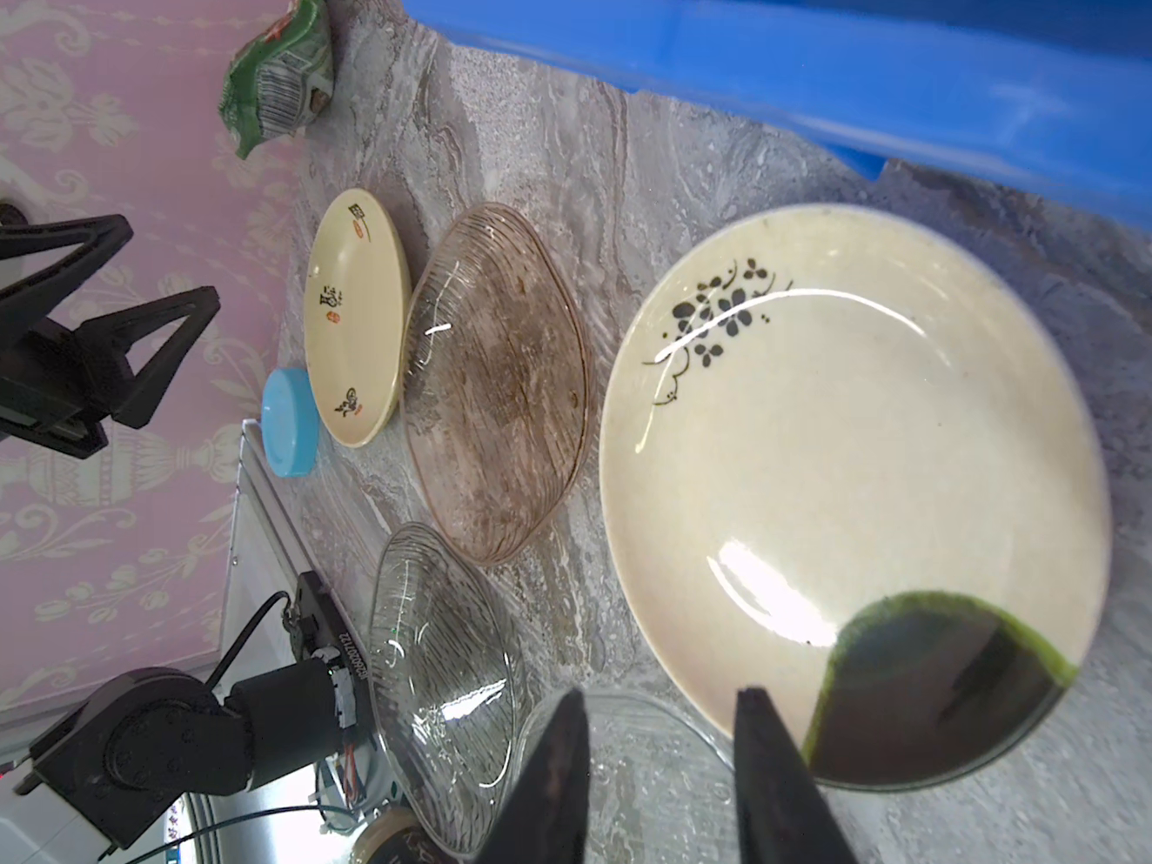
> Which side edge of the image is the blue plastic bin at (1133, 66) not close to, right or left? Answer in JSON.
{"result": "left"}
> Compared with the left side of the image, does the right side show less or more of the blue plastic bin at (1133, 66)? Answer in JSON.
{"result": "more"}
